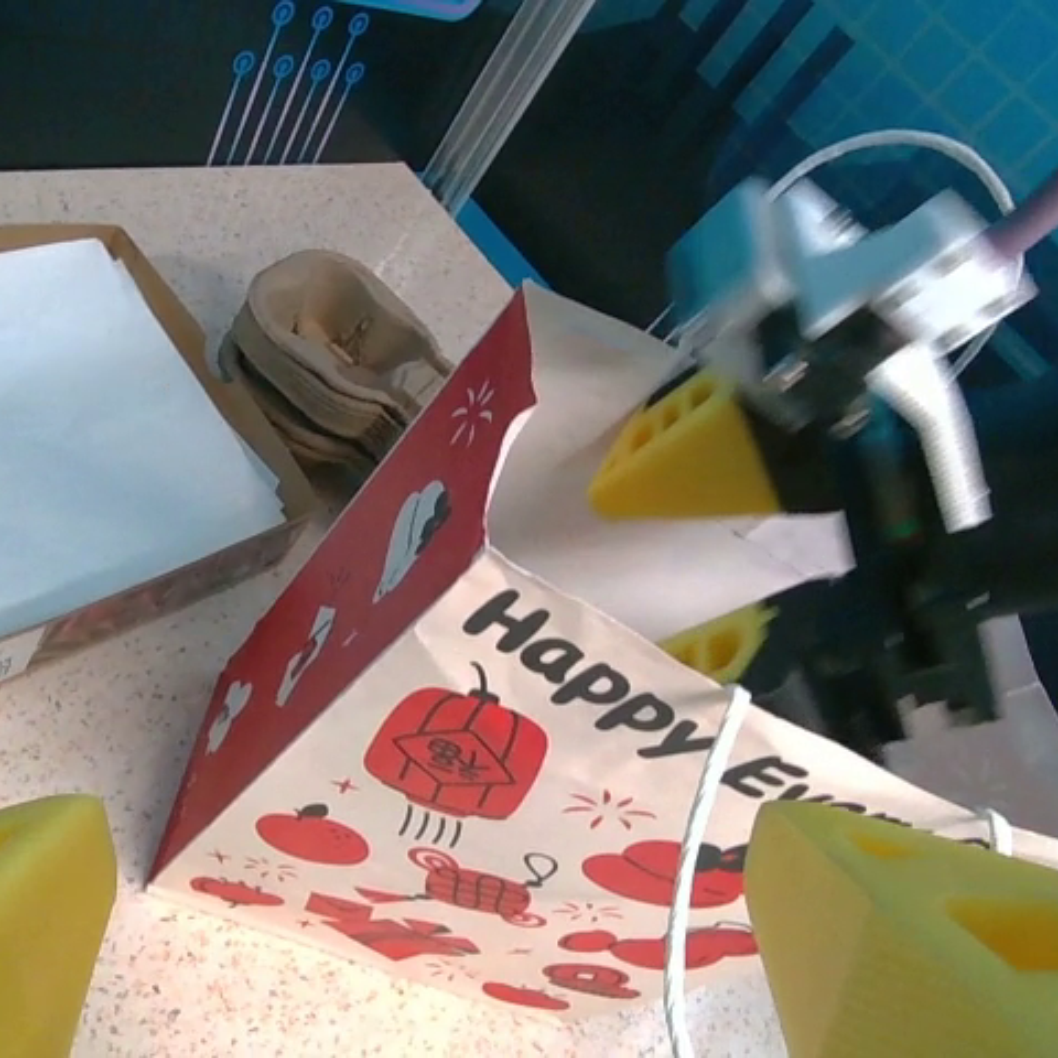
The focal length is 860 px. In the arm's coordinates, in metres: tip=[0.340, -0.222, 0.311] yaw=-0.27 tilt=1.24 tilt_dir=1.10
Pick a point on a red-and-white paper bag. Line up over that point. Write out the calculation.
Red-and-white paper bag: pixel (549, 728)
Where the gripper would land: below the picture
Offset right in the picture ≈ 0.075 m
Offset up in the picture ≈ 0.066 m
Picture right, in the arm's axes = (cos(yaw), sin(yaw)) = (cos(-0.27), sin(-0.27)) = (0.964, -0.267)
Picture up, in the arm's axes = (-sin(yaw), cos(yaw)) = (0.267, 0.964)
Move = offset right · picture right + offset up · picture up = 0.075 · (0.964, -0.267) + 0.066 · (0.267, 0.964) = (0.090, 0.044) m
Goal = tip + move = (0.340, -0.222) + (0.090, 0.044) = (0.430, -0.178) m
Length of the move = √(0.090² + 0.044²) = 0.100 m
Lined up to begin with (within 0.02 m)? 0.100 ≥ 0.02, so no
